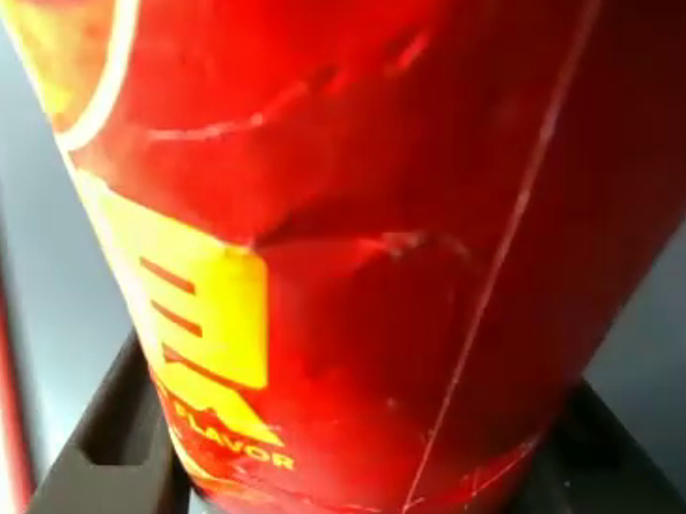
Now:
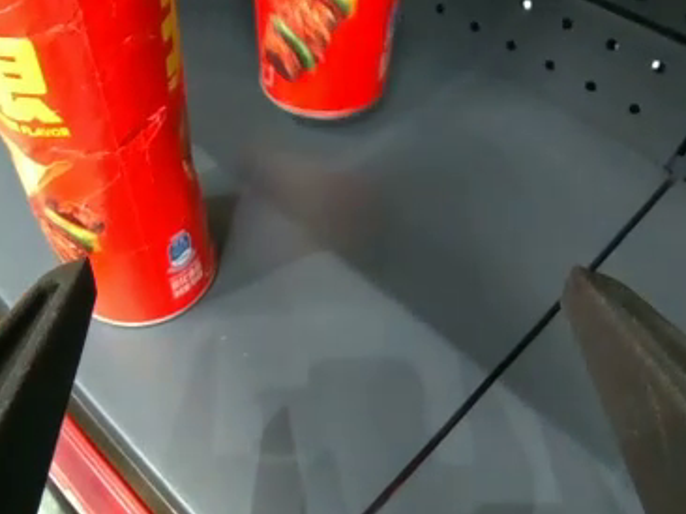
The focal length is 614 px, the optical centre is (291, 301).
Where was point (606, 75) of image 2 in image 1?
out of view
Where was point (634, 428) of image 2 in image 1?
on the gripper
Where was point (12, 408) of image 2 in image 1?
on the gripper
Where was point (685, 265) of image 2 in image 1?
out of view
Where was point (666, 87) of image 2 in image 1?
out of view
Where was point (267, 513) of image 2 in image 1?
out of view
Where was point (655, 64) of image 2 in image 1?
out of view
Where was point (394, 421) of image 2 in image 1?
out of view
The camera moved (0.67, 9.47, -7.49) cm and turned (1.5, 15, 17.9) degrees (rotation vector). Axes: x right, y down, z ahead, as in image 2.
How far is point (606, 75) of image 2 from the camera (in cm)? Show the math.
In image 1: out of view, so can't triangulate
Depth: about 31.8 cm
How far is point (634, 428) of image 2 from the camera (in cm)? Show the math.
In image 1: it moves with the camera, so can't triangulate
Depth: about 10.0 cm
